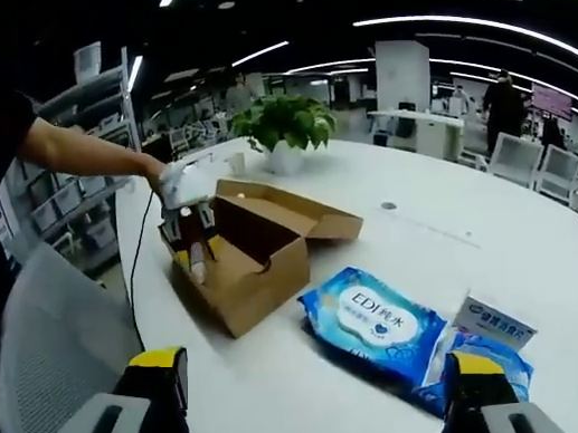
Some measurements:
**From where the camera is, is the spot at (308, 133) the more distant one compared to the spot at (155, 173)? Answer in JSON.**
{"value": true}

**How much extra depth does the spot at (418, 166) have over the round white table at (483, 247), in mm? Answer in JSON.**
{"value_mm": 443}

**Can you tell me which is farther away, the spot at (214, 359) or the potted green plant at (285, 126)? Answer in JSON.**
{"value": "potted green plant at (285, 126)"}

